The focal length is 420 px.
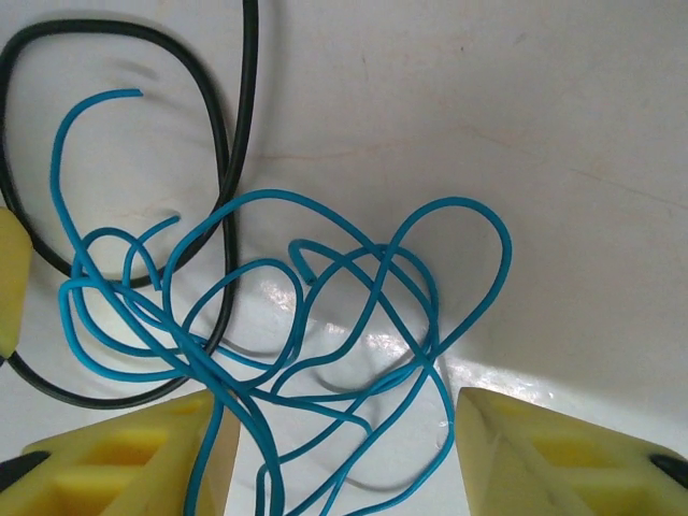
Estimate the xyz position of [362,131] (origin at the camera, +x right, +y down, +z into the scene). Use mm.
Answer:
(5, -29, 96)

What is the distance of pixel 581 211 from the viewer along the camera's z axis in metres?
0.09

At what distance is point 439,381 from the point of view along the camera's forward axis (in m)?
0.11

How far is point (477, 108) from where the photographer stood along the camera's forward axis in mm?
88

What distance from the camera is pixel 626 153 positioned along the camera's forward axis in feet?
0.27

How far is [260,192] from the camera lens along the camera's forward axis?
104mm

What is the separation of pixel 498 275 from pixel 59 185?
122 mm

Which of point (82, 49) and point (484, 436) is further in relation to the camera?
point (82, 49)

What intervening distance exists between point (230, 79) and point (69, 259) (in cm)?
8.1

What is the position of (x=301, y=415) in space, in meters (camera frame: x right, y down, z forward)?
(-0.012, 0.047, 0.126)

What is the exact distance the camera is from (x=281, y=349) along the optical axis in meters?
0.12

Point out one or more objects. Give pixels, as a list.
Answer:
- black cable (251,65)

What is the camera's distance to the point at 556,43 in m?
0.08

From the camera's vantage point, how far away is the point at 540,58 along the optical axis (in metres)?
0.08

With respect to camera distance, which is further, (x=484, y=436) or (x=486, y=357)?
(x=486, y=357)

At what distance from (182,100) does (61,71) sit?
3.8cm

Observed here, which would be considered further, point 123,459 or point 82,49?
point 82,49

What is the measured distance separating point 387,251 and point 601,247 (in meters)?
0.05
